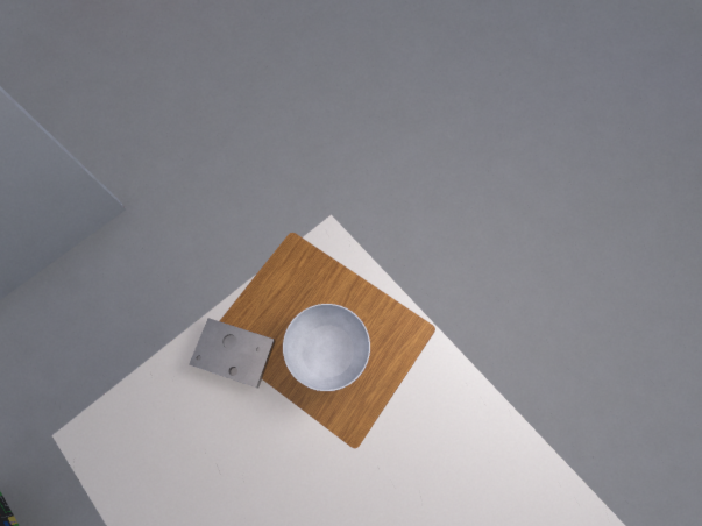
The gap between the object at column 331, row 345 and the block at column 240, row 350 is 3.4 cm.
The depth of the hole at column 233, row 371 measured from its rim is 1.6 cm.
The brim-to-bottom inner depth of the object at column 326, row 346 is 6.1 cm.
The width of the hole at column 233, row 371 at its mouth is 1.7 cm.
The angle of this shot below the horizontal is 71°.
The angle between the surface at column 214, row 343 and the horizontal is 0°.
